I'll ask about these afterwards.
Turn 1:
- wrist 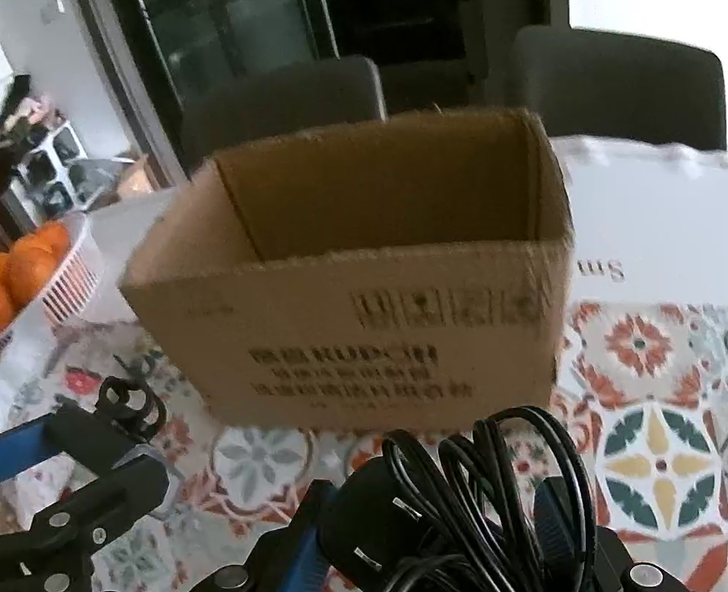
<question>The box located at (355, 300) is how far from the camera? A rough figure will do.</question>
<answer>199 mm.</answer>
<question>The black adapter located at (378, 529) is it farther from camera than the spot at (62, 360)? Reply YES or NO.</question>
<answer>NO.</answer>
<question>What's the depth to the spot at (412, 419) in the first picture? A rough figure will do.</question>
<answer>272 mm.</answer>
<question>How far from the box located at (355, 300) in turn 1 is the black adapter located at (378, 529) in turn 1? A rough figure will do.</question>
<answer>117 mm.</answer>
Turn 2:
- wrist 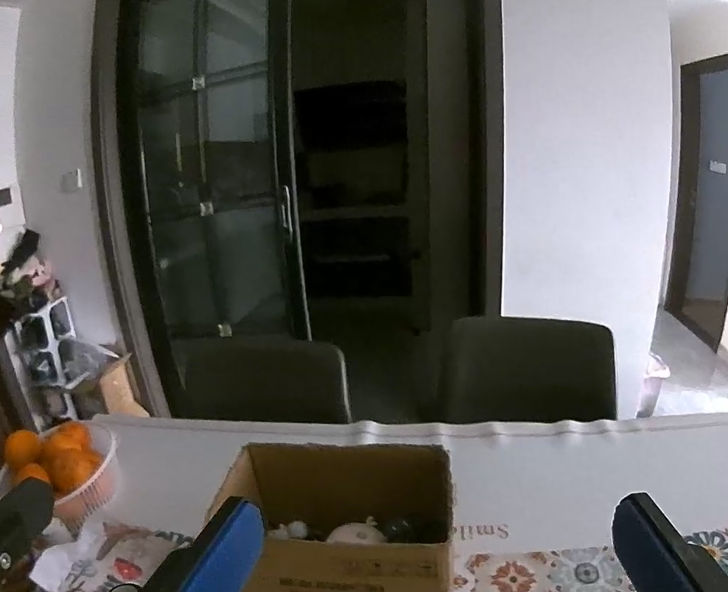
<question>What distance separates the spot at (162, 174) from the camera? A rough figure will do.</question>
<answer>1697 mm.</answer>
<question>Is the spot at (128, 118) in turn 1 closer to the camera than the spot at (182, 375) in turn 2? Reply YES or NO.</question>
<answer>YES.</answer>
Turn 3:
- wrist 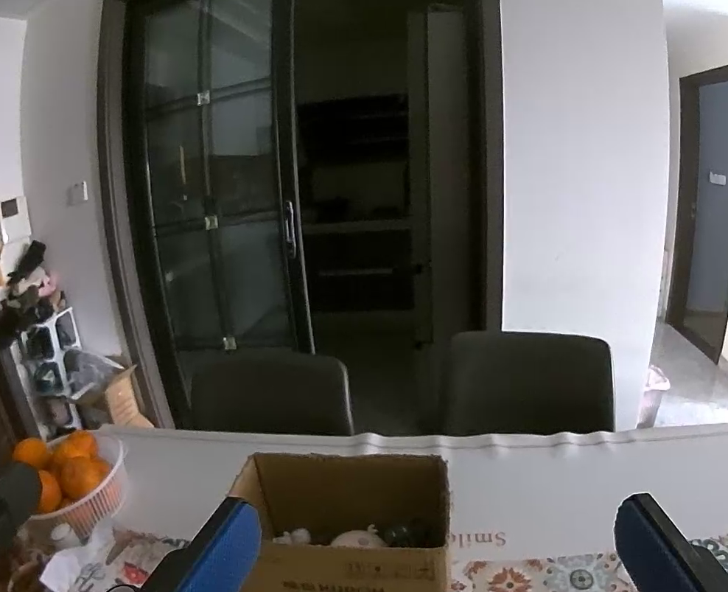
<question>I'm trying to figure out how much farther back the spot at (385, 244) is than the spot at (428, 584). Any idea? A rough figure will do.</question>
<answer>3061 mm.</answer>
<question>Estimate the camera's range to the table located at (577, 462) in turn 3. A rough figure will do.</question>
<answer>647 mm.</answer>
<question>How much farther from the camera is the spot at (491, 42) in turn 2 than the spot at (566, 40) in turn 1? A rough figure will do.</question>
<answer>670 mm.</answer>
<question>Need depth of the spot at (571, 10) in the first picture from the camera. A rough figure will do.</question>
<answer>1005 mm.</answer>
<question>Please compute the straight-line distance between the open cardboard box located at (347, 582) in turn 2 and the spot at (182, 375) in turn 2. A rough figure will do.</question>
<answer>1798 mm.</answer>
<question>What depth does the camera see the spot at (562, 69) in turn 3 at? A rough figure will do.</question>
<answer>1277 mm.</answer>
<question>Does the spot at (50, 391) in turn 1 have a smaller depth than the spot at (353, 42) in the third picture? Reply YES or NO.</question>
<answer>YES.</answer>
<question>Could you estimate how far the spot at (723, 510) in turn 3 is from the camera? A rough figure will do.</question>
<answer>461 mm.</answer>
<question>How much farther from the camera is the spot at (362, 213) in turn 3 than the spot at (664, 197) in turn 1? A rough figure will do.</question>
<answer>2865 mm.</answer>
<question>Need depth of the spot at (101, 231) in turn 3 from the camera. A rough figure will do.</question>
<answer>1711 mm.</answer>
